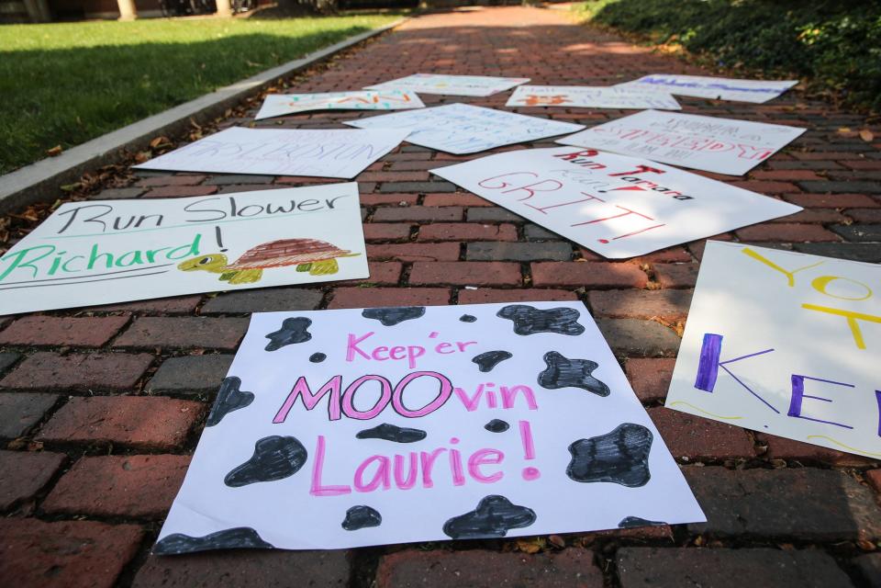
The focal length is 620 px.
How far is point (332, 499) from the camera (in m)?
0.696
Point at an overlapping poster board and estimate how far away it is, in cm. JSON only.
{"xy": [424, 431], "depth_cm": 76.8}
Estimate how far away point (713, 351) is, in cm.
89.1
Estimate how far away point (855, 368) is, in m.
0.840
